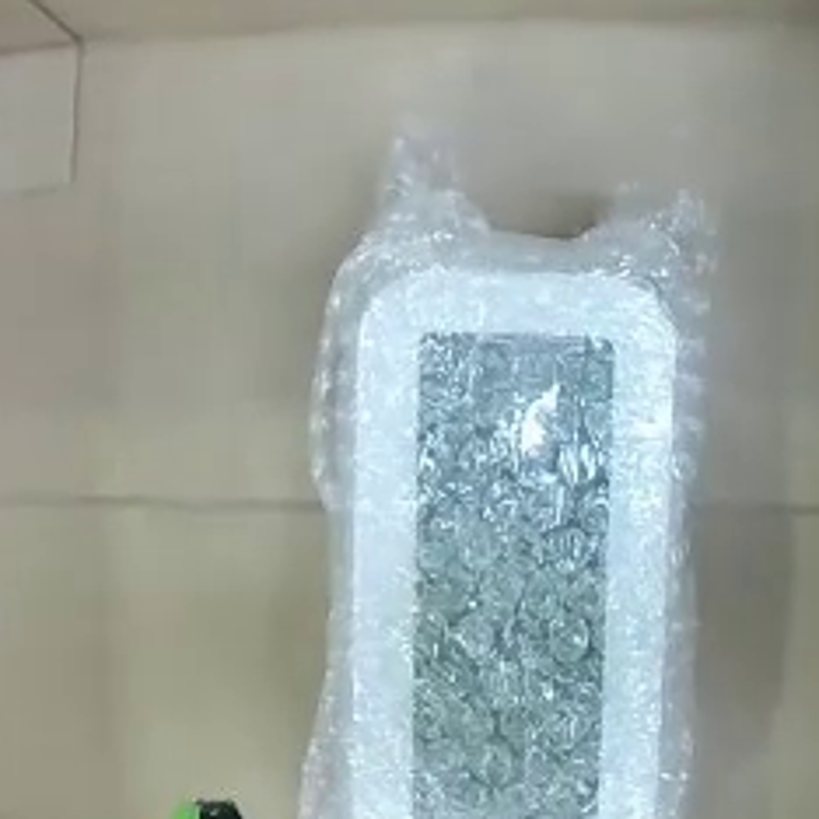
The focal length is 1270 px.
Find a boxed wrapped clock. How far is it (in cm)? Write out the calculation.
Position in the image: (516, 600)
Opposite edges: (336, 560), (683, 570)
Size in pixels = √((683 − 336)² + (570 − 560)²) = 347 px
Real size ≈ 7.4 cm
Distance = focal length × real size ÷ size in pixels = 1270 × 7.4 ÷ 347 = 27.1 cm
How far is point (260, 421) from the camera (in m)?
0.318
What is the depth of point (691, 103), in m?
0.309
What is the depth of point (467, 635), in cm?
26.7
